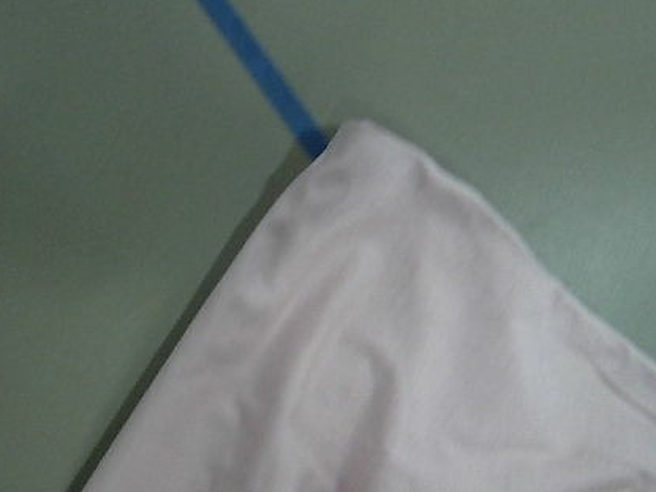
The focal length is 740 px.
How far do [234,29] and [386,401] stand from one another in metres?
0.147

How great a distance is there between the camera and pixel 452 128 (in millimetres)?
297

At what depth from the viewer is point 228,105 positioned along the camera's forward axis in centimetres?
26.5

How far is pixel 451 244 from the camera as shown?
288mm

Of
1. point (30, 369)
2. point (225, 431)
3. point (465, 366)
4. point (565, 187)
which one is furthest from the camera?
point (565, 187)

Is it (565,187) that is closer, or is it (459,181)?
(459,181)

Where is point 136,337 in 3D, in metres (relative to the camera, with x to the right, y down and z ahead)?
(-0.065, 0.031, 0.246)

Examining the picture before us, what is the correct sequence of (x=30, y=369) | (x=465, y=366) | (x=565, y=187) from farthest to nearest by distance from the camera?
(x=565, y=187)
(x=465, y=366)
(x=30, y=369)

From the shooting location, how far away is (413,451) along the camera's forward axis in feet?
0.898

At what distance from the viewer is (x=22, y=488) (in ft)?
0.751

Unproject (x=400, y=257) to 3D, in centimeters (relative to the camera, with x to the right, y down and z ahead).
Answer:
(2.7, 0.4, 28.0)

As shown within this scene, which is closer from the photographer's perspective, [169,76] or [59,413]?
[59,413]

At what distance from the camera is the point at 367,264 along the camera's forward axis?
275 mm

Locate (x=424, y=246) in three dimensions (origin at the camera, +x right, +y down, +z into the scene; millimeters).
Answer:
(36, 0, 283)

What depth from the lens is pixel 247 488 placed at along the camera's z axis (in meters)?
0.254

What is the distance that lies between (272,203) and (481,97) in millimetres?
100

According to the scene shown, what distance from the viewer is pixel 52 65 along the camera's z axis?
24.3 cm

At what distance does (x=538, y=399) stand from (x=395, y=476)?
68mm

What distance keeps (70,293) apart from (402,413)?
0.127 meters

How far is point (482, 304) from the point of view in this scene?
0.291m

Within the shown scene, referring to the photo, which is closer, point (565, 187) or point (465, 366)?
point (465, 366)

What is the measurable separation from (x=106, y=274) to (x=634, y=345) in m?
0.218

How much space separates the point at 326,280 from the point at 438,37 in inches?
4.36
